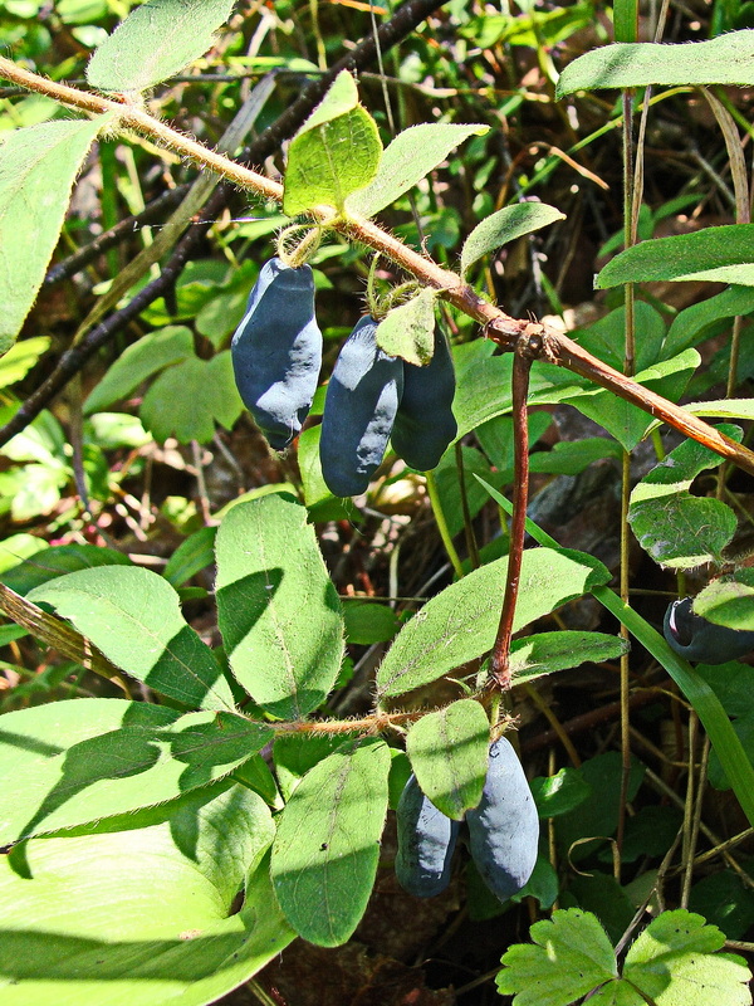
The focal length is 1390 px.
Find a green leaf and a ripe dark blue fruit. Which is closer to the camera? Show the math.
Green leaf: pixel (480, 616), depth ≈ 17.9 cm
Ripe dark blue fruit: pixel (278, 351), depth ≈ 15.5 cm
Comparison: 15.5 < 17.9
Closer to the camera: ripe dark blue fruit
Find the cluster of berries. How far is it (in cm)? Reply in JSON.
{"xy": [349, 391], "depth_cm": 15.2}
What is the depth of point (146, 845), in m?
0.189
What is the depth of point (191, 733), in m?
0.177
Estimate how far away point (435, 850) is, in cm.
16.7
